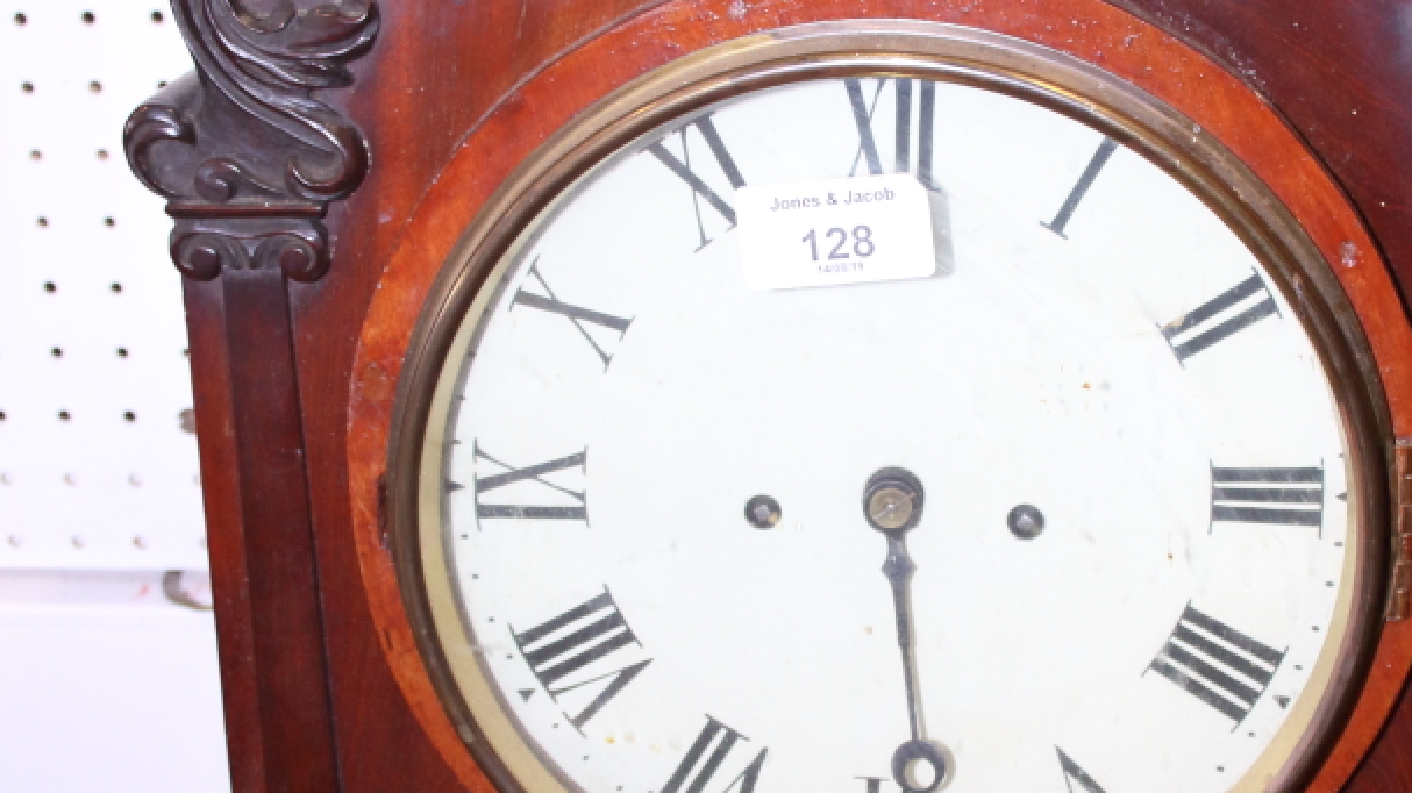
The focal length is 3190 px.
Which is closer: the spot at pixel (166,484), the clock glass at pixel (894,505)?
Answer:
the clock glass at pixel (894,505)
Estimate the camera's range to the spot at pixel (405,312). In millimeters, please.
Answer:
763 millimeters
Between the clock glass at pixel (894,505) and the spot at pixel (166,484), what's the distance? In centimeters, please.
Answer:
34.4 centimeters
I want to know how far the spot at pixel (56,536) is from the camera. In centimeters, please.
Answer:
102.3 centimeters
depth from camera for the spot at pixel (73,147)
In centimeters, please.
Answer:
97.0 centimeters
